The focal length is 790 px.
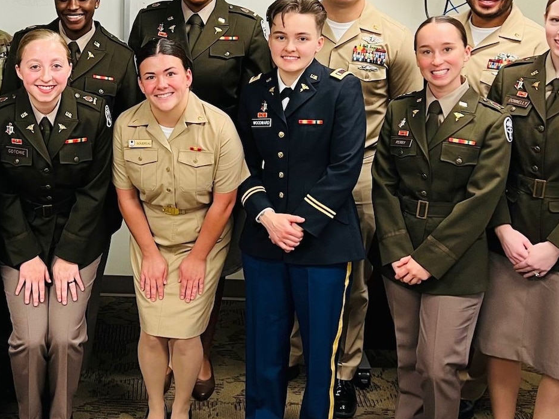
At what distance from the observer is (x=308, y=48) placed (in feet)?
8.39

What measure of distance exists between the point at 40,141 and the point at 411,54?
57.0 inches

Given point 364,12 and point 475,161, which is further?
point 364,12

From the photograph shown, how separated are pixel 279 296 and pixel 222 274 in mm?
289

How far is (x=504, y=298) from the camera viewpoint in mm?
2680

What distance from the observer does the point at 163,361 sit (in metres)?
2.78

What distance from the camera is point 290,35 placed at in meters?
2.54

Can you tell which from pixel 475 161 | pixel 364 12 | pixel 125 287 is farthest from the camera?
pixel 125 287

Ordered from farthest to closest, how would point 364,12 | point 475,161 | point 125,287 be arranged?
point 125,287
point 364,12
point 475,161

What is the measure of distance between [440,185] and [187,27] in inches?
45.5

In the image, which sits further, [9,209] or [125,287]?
[125,287]

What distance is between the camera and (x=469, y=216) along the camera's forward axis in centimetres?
254

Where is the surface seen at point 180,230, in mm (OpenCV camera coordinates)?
(-343, 74, 2716)

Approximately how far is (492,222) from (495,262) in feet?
0.46

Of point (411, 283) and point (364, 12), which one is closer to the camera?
point (411, 283)

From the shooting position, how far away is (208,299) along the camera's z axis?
109 inches

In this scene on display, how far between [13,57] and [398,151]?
1.43 m

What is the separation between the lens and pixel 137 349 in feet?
10.5

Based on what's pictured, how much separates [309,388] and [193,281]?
1.73 feet

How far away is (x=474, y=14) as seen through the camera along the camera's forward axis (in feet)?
10.2

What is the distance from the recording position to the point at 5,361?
9.98 ft

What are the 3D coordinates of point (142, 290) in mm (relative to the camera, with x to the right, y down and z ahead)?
(-483, 285, 2750)

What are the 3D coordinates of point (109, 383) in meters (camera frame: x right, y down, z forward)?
(-0.71, 0.73, 3.25)
